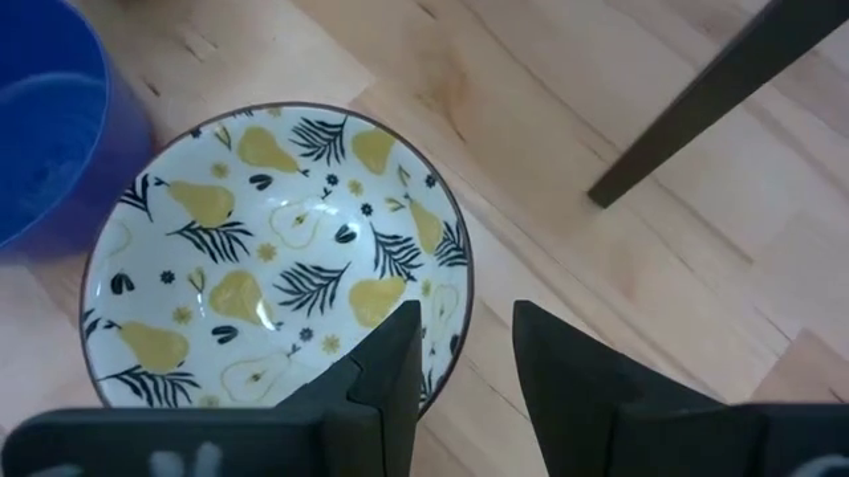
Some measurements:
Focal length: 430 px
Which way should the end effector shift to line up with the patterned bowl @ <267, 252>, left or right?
Left.
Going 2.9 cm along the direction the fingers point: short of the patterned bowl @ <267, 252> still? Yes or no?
Yes.
